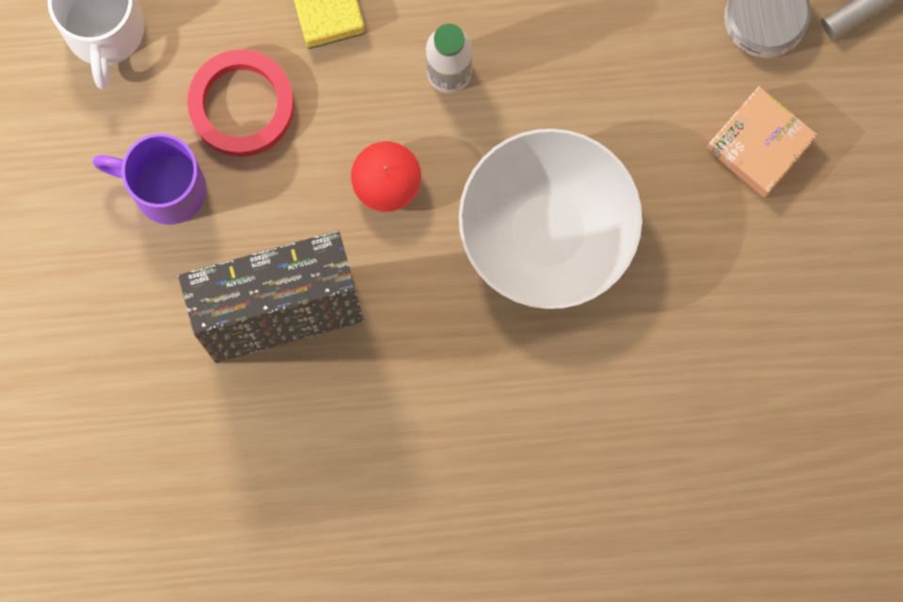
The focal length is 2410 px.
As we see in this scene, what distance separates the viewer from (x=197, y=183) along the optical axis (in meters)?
2.375

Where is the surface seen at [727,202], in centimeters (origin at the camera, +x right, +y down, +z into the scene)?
(28.1, -10.0, 244.8)

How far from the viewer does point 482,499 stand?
240.1 centimetres

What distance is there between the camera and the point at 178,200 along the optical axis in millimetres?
2355

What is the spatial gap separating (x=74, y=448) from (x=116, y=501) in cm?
6.8

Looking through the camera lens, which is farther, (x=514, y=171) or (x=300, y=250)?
(x=514, y=171)

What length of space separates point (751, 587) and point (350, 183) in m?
0.572

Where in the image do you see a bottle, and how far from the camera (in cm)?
(449, 58), 235.8 cm

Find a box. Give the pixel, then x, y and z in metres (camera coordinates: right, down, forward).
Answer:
[272, 297], at (-0.165, -0.003, 2.223)

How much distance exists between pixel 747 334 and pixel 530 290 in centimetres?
22.5

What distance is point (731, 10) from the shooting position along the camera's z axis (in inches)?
96.18

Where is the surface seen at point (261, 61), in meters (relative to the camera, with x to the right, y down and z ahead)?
(-0.193, -0.243, 2.446)

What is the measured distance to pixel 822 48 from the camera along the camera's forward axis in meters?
2.472

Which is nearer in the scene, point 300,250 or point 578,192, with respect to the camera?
point 300,250

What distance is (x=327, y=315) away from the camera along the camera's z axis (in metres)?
2.328

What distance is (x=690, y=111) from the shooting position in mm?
2462

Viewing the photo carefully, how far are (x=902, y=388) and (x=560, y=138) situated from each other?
426 mm

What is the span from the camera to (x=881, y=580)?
7.835 ft
